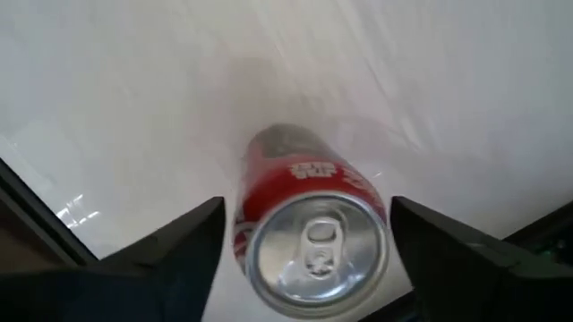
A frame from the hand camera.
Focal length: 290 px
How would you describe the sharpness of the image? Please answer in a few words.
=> Soft and slightly blurry
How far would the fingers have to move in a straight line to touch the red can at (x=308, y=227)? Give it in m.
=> 0.011 m.
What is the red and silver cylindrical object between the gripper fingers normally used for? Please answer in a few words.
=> Holding a beverage
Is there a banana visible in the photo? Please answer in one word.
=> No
